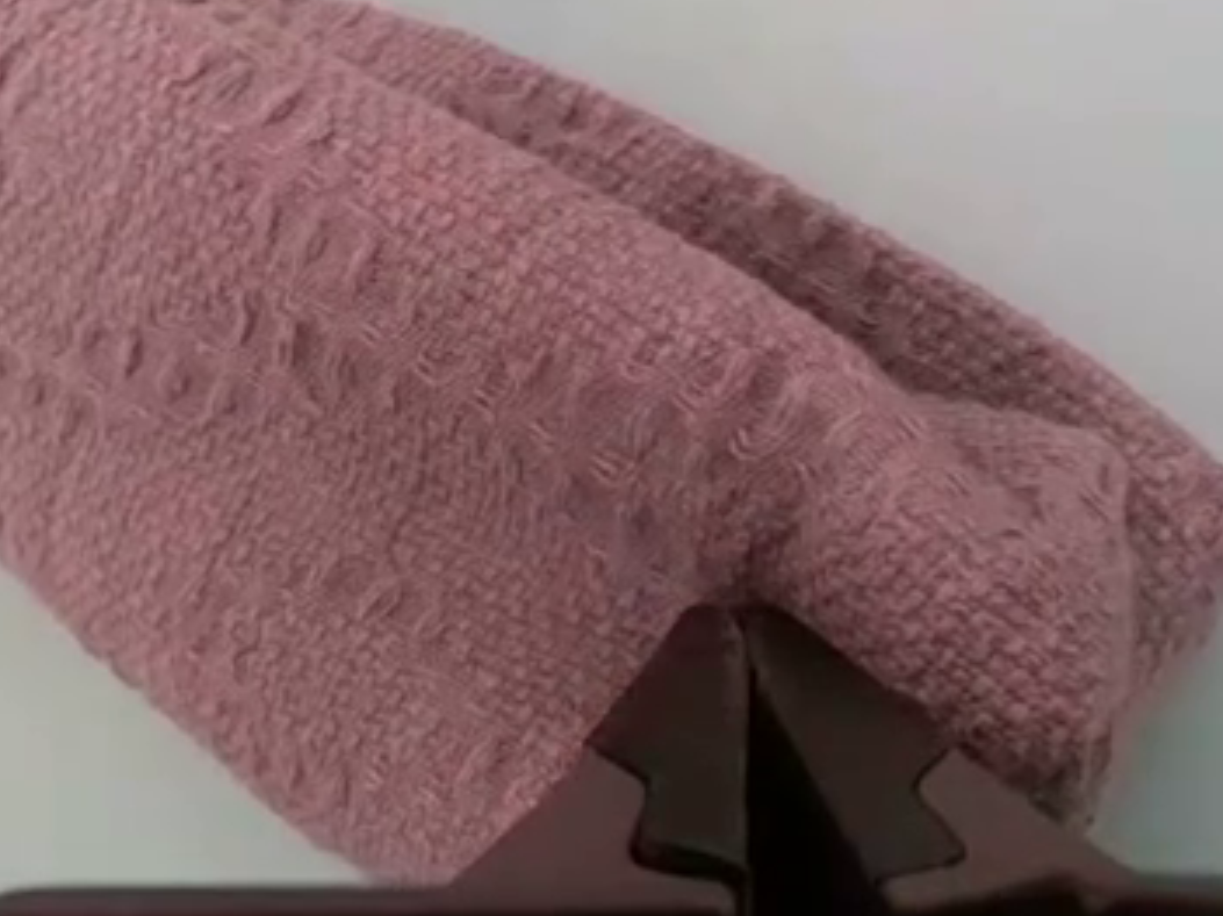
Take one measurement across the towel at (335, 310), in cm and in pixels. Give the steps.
True span ≈ 9.1 cm
Opposite edges: (133, 680), (482, 45)
Apparent span = sqrt((482 - 133)^2 + (680 - 45)^2) = 725 px
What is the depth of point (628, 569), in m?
0.111
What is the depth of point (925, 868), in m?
0.060
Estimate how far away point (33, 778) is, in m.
0.180
